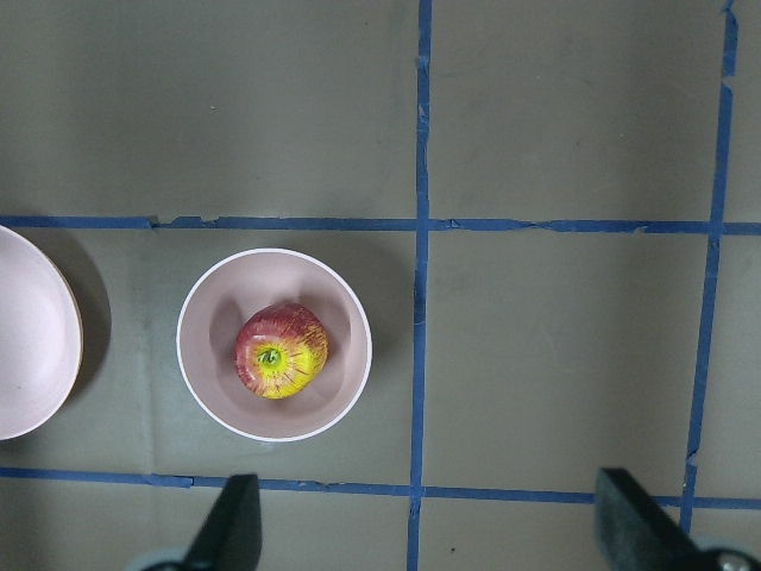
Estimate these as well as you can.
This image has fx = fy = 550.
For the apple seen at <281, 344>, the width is 7.5 cm.
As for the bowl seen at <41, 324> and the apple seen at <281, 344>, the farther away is the bowl.
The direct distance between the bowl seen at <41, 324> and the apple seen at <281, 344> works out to 24.8 cm.
